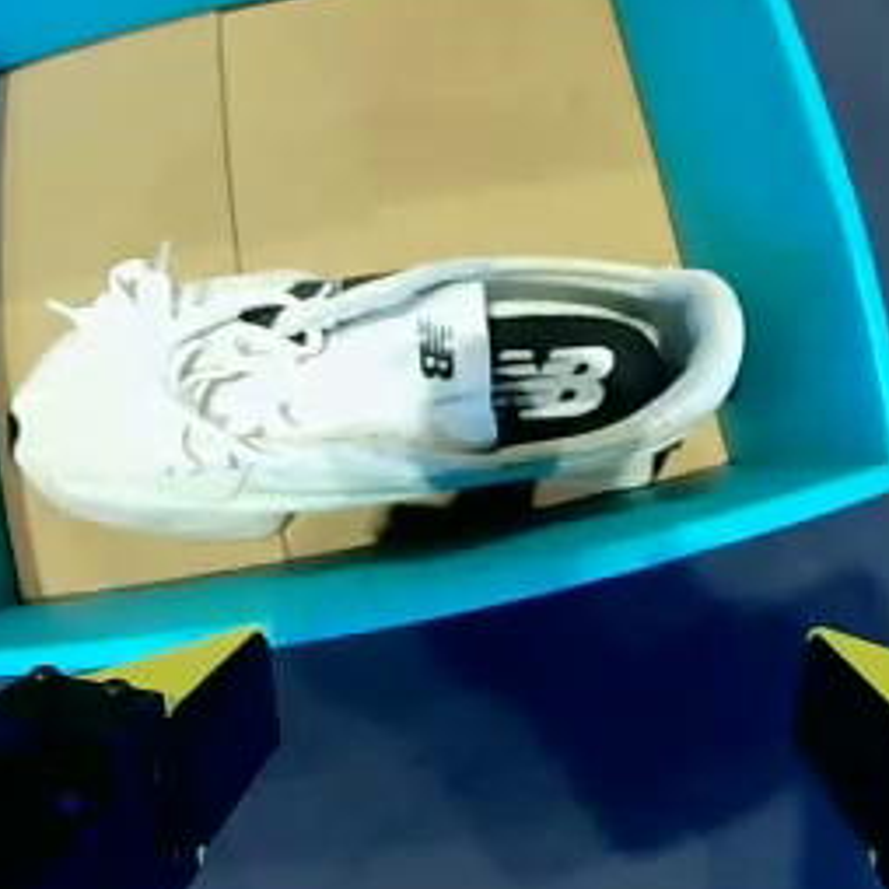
In image terms, which way, right or left, should the gripper shift to go from the tongue over to the shoe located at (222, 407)?
Answer: Left
Is the list [the shoe, the tongue] already sorted by image x from smallest to largest, with x growing rightward?
Answer: Yes
